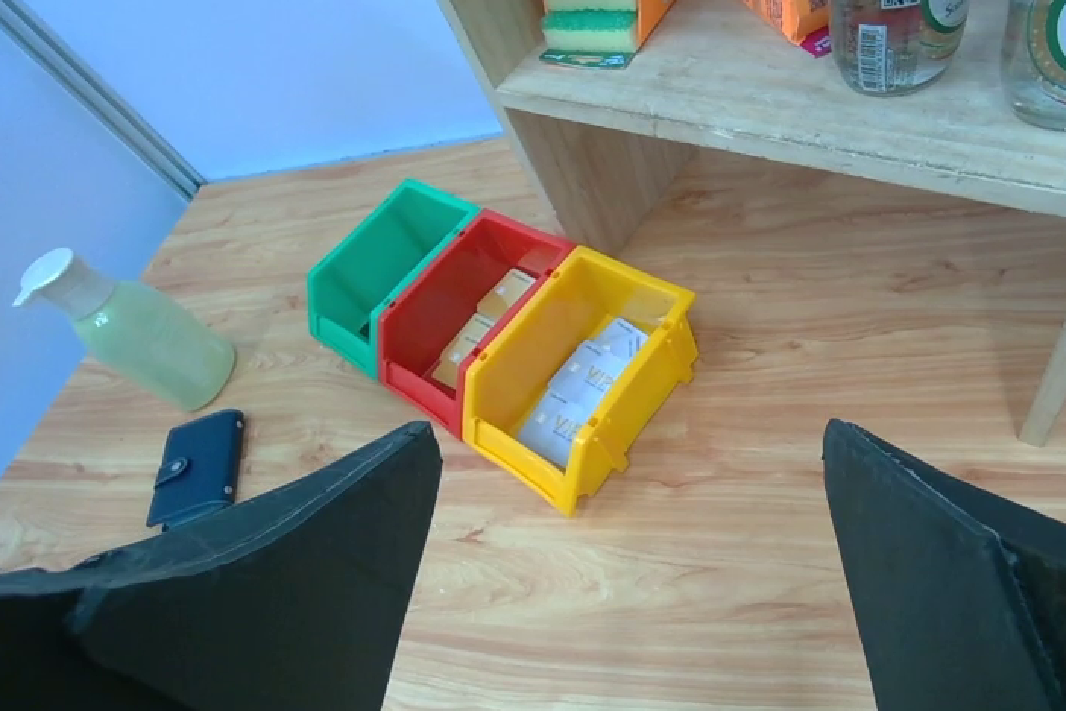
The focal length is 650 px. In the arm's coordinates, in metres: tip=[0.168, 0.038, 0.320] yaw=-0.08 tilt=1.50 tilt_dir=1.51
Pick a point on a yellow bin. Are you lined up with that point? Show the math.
Yellow bin: pixel (597, 289)
Spot straight below the gripper: (756, 679)
Gap right in the picture ≈ -0.096 m
Gap up in the picture ≈ 0.294 m
Picture right, in the arm's axes = (cos(yaw), sin(yaw)) = (cos(-0.08), sin(-0.08)) = (0.997, -0.080)
Picture up, in the arm's axes = (-sin(yaw), cos(yaw)) = (0.080, 0.997)
Move = gap right · picture right + gap up · picture up = -0.096 · (0.997, -0.080) + 0.294 · (0.080, 0.997) = (-0.072, 0.301) m
Target = tip + move = (0.168, 0.038) + (-0.072, 0.301) = (0.096, 0.339) m
Distance to move = √((-0.072)² + 0.301²) = 0.309 m
Lined up (within 0.02 m)? 0.309 ≥ 0.02, so no
